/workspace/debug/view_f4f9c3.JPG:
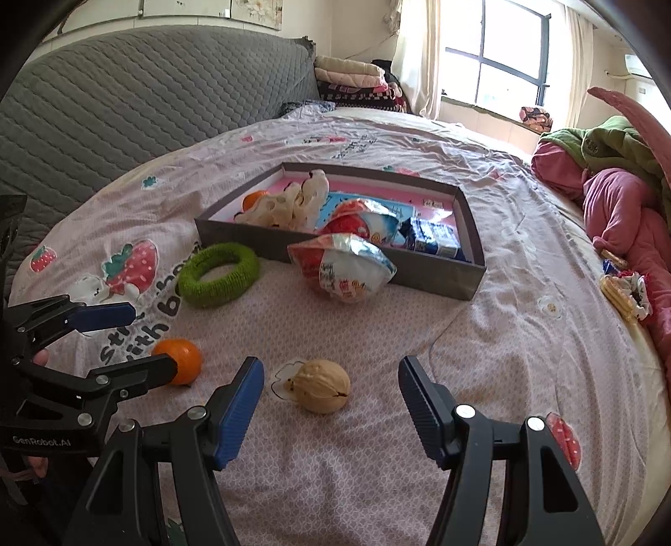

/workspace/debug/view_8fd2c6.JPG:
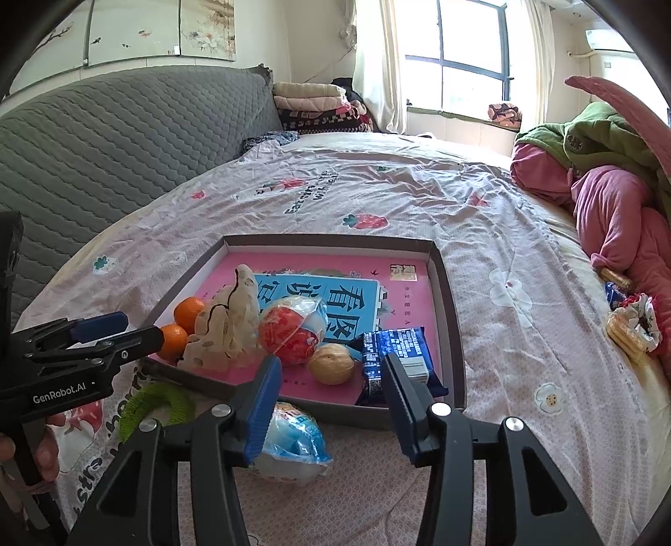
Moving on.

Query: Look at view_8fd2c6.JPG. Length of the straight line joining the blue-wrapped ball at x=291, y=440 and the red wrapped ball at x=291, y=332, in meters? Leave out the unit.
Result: 0.081
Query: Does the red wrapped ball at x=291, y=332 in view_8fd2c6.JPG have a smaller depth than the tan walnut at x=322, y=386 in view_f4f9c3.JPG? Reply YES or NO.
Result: NO
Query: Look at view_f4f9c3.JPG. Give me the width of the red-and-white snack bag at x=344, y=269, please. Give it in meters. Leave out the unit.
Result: 0.051
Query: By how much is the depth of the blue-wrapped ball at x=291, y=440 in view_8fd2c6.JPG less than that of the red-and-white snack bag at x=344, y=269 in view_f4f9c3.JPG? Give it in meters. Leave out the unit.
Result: 0.053
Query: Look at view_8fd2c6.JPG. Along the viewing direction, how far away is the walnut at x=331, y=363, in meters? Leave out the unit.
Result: 0.180
